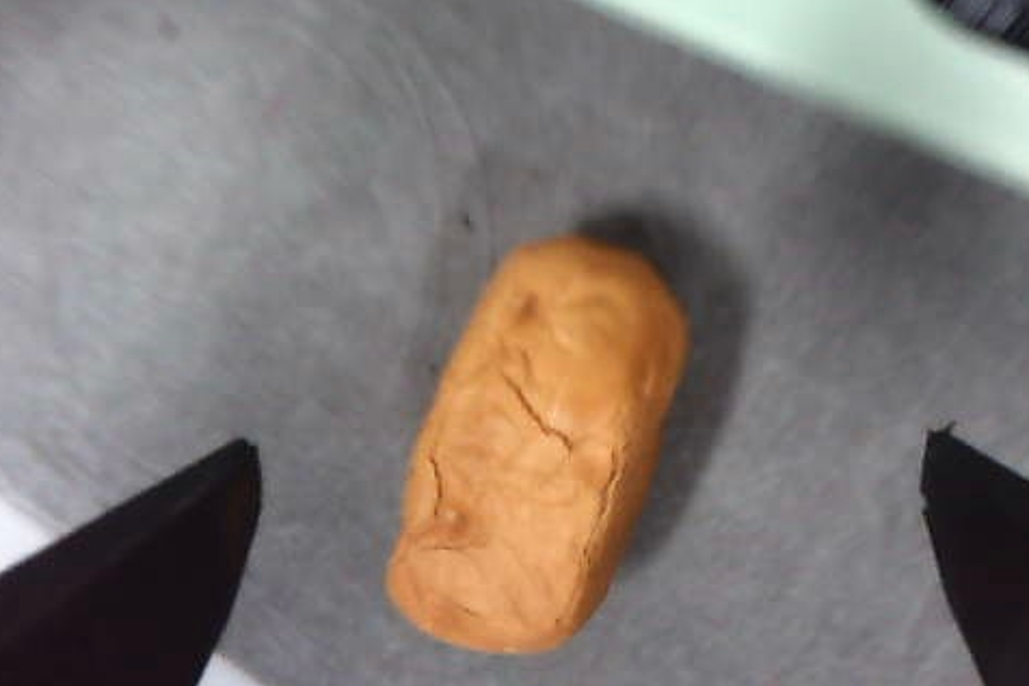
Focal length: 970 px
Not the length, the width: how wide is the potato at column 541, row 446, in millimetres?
It measures about 49 mm.

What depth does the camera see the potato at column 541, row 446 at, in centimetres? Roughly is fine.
About 20 cm from the camera.

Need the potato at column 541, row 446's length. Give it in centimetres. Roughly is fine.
About 9 cm.

